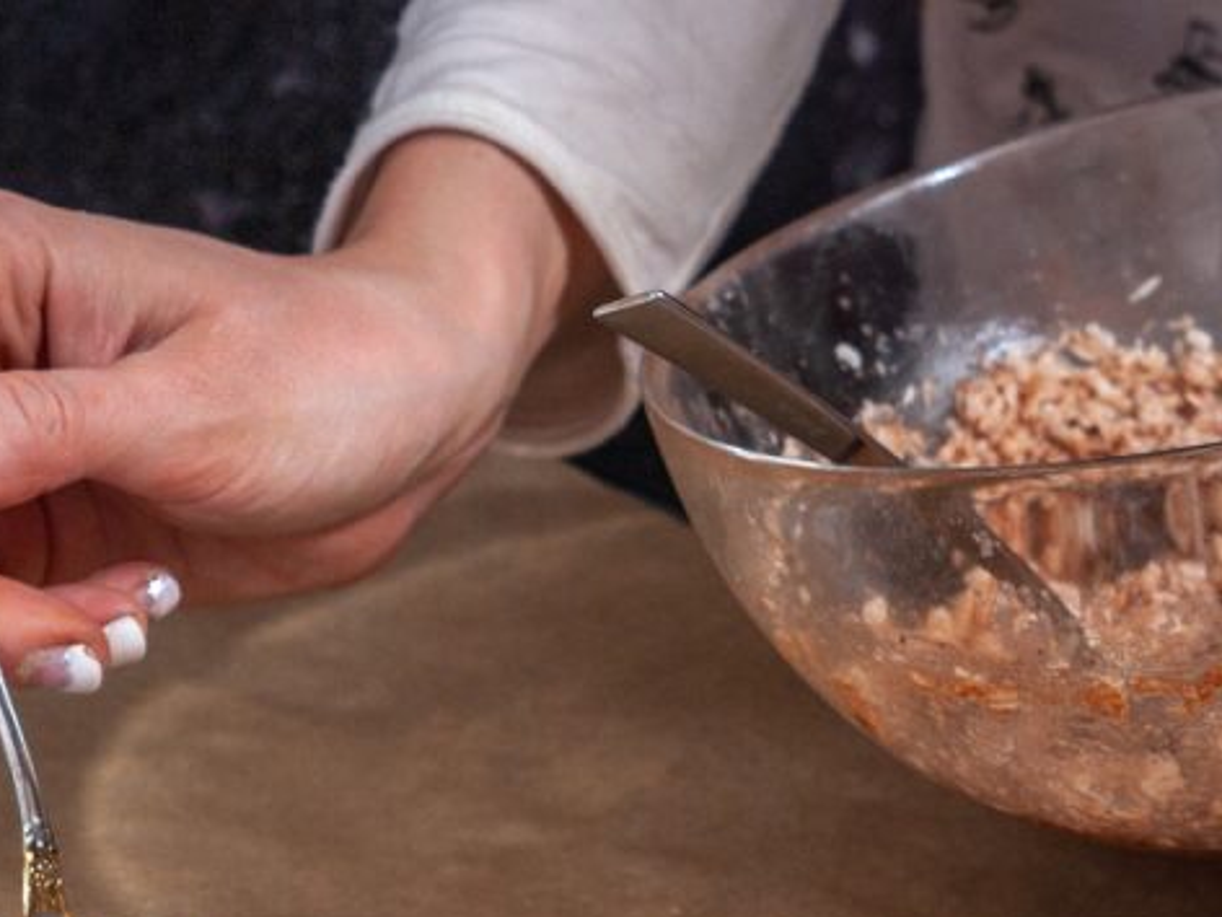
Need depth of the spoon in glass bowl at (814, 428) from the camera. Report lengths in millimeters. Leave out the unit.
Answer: 837
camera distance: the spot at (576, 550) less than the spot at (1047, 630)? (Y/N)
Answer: N.
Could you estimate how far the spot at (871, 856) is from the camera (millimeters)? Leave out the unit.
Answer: 867
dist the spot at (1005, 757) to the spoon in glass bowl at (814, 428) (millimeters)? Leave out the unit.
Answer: 78
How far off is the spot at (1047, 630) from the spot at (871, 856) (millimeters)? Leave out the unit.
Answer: 110
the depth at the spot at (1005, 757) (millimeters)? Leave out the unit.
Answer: 784
